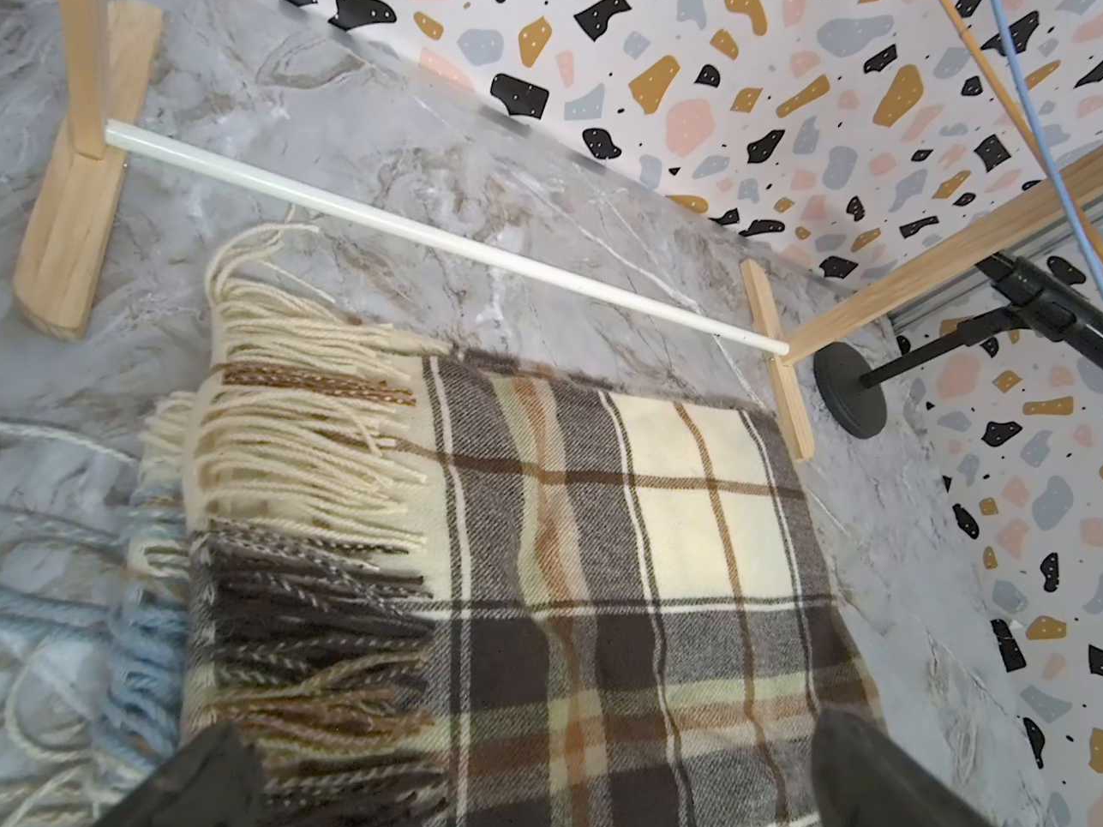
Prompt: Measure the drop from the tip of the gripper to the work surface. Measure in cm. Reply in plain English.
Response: To bring its tips level with the work surface, the hand must descend 22.5 cm.

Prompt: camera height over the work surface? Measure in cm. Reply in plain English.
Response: The camera is 31.7 cm above the work surface.

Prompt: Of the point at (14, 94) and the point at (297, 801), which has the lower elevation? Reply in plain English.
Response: Of the point at (14, 94) and the point at (297, 801), the point at (14, 94) is lower.

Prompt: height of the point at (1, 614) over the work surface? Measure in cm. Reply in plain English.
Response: Relative to the work surface, the height of the point at (1, 614) is 0.0 cm.

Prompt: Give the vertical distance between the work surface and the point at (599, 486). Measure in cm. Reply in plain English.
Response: Measured up from the work surface, the point at (599, 486) is at 3.2 cm.

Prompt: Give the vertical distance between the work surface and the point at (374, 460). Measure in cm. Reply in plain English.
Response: Measured up from the work surface, the point at (374, 460) is at 4.8 cm.

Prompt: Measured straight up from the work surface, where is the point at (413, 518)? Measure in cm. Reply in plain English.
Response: The point at (413, 518) is 4.1 cm above the work surface.

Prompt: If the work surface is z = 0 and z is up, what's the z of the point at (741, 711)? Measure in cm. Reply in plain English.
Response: The point at (741, 711) is 3.3 cm above the work surface.

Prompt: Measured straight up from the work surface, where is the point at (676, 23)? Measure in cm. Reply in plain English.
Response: The point at (676, 23) is 12.0 cm above the work surface.

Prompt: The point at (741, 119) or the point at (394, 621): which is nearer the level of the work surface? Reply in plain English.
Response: The one that's lower is the point at (394, 621).

